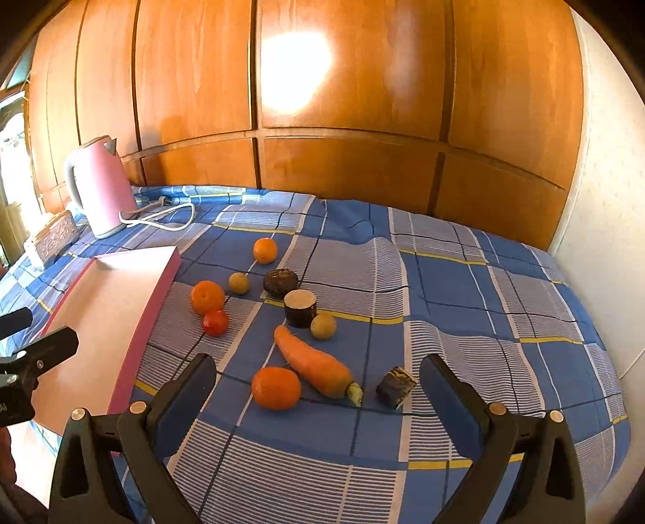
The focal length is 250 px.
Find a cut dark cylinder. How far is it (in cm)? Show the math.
Pixel: (300, 307)
Endpoints: (300, 289), (300, 328)
Size in pixels = 328 - 289 = 39 px
Actual size ≈ 4.3 cm
Depth = focal length × actual size / size in pixels = 250 × 4.3 / 39 = 27.6 cm
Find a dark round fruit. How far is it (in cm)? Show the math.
Pixel: (281, 281)
Endpoints: (266, 291), (294, 272)
Size in pixels = √((294 - 266)² + (291 - 272)²) = 34 px
Actual size ≈ 4.2 cm
Depth = focal length × actual size / size in pixels = 250 × 4.2 / 34 = 30.9 cm
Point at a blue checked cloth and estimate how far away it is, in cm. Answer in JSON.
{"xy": [464, 282], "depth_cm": 32.6}
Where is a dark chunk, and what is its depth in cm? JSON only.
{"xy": [396, 386], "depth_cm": 17.7}
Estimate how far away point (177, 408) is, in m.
0.07
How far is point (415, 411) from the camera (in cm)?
18.3
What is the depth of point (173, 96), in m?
0.40
